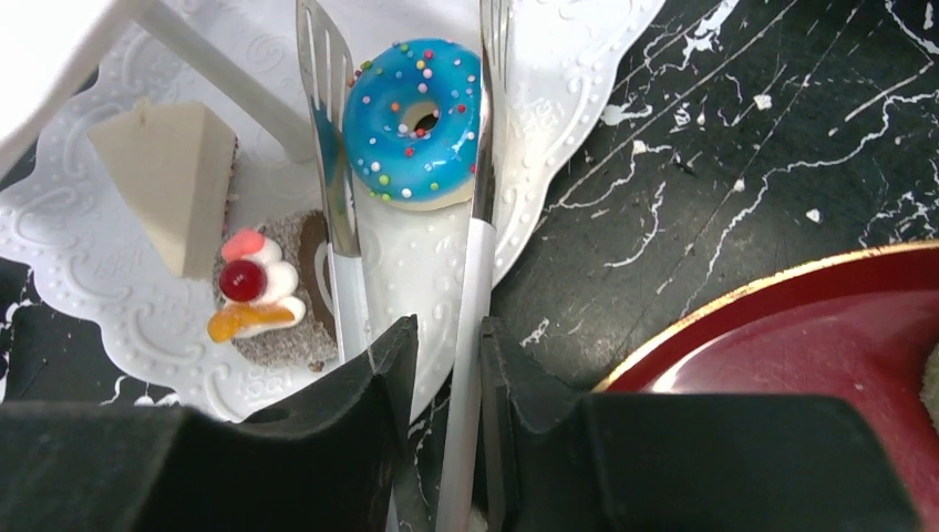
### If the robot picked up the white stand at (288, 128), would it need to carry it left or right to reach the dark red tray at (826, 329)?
right

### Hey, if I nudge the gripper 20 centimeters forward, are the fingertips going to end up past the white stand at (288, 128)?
yes

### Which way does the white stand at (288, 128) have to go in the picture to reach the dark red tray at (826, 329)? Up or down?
down

